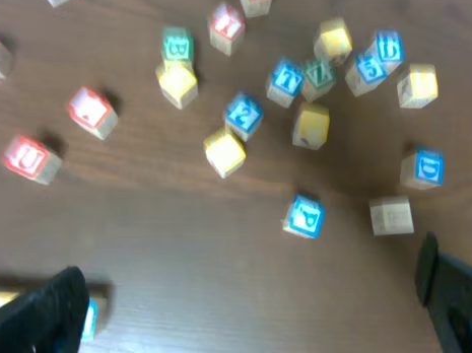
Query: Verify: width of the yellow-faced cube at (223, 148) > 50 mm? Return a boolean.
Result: False
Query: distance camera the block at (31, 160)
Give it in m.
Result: 0.313 m, roughly.
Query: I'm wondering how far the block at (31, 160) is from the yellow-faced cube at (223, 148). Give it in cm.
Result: That's roughly 18.4 cm.
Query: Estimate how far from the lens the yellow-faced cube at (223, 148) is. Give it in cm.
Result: Looks like 33.6 cm.
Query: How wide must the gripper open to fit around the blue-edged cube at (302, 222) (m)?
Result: Just about 0.035 m.
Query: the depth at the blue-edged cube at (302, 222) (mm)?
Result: Close to 326 mm.
